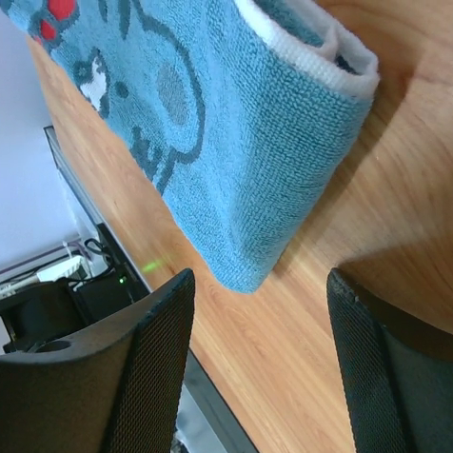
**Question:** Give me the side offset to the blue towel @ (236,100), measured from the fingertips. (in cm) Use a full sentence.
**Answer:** The lateral shift required before the jaws line up with the blue towel @ (236,100) is 0.7 cm left.

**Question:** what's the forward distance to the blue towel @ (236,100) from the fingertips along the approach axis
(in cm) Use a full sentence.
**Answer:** Along the gripper's pointing direction, the blue towel @ (236,100) lies ahead of the fingertips by 1.7 cm.

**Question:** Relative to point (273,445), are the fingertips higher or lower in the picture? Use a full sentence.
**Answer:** The fingertips are higher in the picture.

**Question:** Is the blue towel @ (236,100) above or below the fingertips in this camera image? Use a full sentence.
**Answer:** The blue towel @ (236,100) appears above the fingertips in the camera image.

